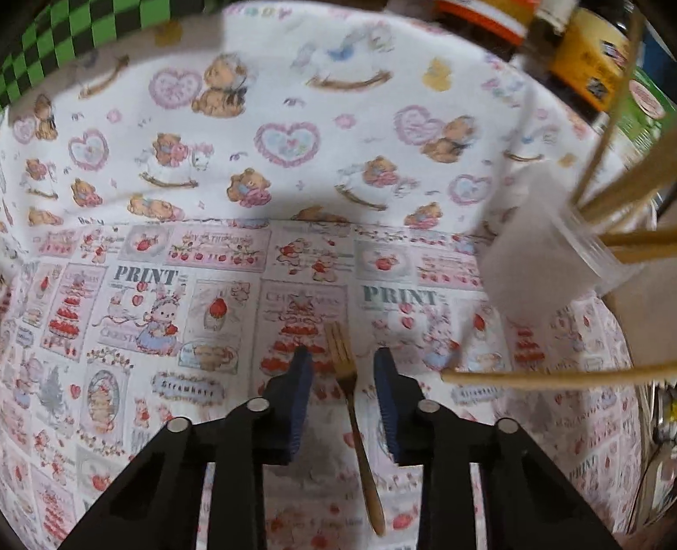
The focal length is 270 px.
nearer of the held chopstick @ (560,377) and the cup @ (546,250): held chopstick
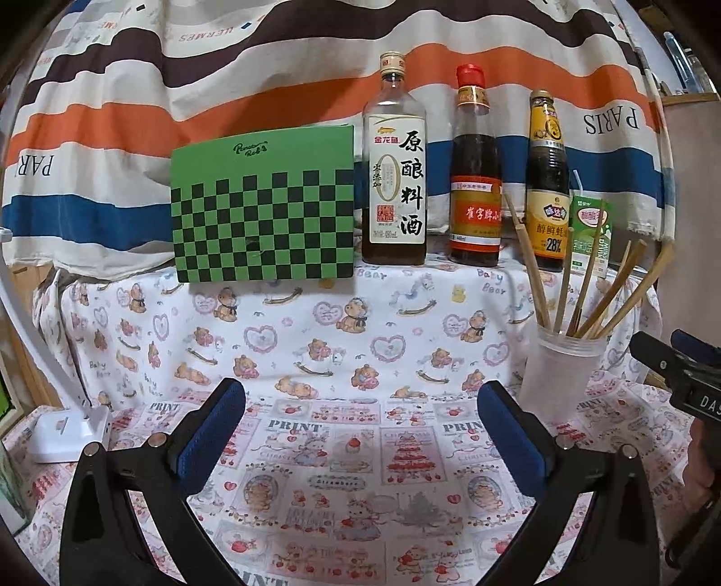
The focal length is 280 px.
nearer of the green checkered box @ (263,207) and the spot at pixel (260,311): green checkered box @ (263,207)
